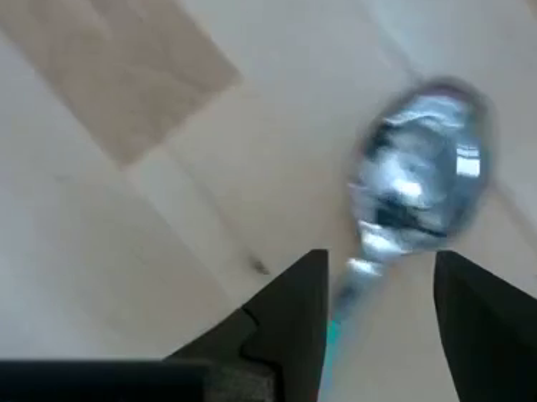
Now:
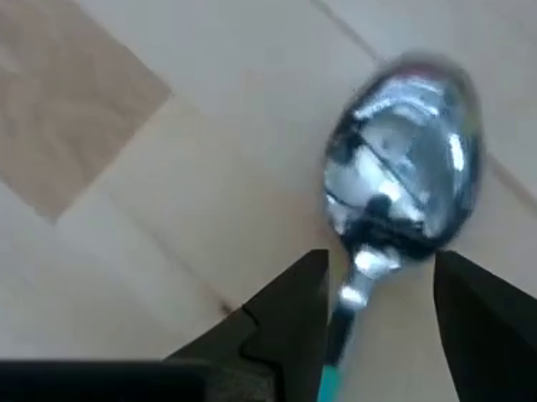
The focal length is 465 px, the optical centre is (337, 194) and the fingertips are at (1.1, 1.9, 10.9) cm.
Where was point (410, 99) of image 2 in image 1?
[436, 114]
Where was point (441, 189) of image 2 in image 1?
[452, 192]
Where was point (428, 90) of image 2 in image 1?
[453, 110]
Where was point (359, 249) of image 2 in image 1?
[373, 232]
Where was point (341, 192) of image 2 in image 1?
[366, 182]
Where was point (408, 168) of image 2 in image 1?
[426, 170]
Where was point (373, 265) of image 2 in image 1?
[383, 247]
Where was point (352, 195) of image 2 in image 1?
[374, 187]
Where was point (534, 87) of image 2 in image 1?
out of view
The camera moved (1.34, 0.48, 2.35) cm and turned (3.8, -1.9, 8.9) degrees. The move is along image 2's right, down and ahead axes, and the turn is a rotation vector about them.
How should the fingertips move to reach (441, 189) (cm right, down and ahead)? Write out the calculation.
In image 1: (452, 192)
Lens distortion: small
With the camera's turn undone = (452, 192) rotated by (-3.8, 1.9, -8.9) degrees = (469, 204)
Disparity in x = 469 - 441 = 28 px
Pixels from centre = 469 - 337 = 132 px
Depth = (focal length * move right - pixels from centre * move ahead) / disparity = (465 * 1.34 - 132 * 2.35) / 28 = (623.1 - 310.2) / 28 = 312.9 / 28 = 11.2 cm
Right of the camera = (x - centre x) * depth / focal length = (441 - 337) * 11.2 / 465 = 2.5 cm
Down from the camera = (y - centre y) * depth / focal length = (189 - 194) * 11.2 / 465 = -0.1 cm
Offset = (right, down, depth) - fingertips = (2.5, -0.1, 11.2) - (1.1, 1.9, 10.9) = (1.4, -2.0, 0.3) cm
Would the fingertips close on that exact spot? maybe
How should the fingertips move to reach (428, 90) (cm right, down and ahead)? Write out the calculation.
In image 1: (453, 110)
Lens distortion: small
With the camera's turn undone = (453, 110) rotated by (-3.8, 1.9, -8.9) degrees = (456, 123)
Disparity in y = 123 - 90 = 33 px
Pixels from centre = 123 - 194 = -71 px
Depth = (focal length * move down - pixels from centre * move ahead) / disparity = (465 * 0.48 - (-71) * 2.35) / 33 = (223.2 - (-166.85)) / 33 = 390.05 / 33 = 11.8 cm
Right of the camera = (x - centre x) * depth / focal length = (428 - 337) * 11.8 / 465 = 2.3 cm
Down from the camera = (y - centre y) * depth / focal length = (90 - 194) * 11.8 / 465 = -2.6 cm
Offset = (right, down, depth) - fingertips = (2.3, -2.6, 11.8) - (1.1, 1.9, 10.9) = (1.2, -4.5, 0.9) cm
Would the fingertips close on that exact spot? no
